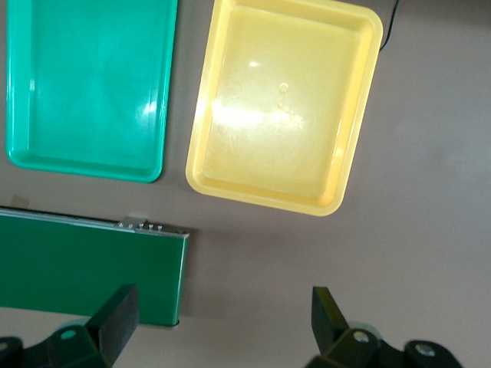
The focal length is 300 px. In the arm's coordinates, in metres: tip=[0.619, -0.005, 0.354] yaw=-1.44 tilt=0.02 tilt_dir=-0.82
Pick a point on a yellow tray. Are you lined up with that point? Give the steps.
Yellow tray: pixel (349, 154)
Where the gripper would land: (236, 200)
Gap right in the image ≈ 0.186 m
Gap up in the image ≈ 0.073 m
Image right, in the arm's axes = (cos(yaw), sin(yaw)) = (cos(-1.44), sin(-1.44)) = (0.130, -0.991)
Image up, in the arm's axes = (-sin(yaw), cos(yaw)) = (0.991, 0.130)
Move = gap right * image right + gap up * image up = 0.186 * (0.130, -0.991) + 0.073 * (0.991, 0.130) = (0.097, -0.175) m
New position = tip + move = (0.619, -0.005) + (0.097, -0.175) = (0.716, -0.180) m
Distance to move = sqrt(0.097^2 + (-0.175)^2) = 0.200 m
Lined up (within 0.02 m)? 0.200 >= 0.02, so no
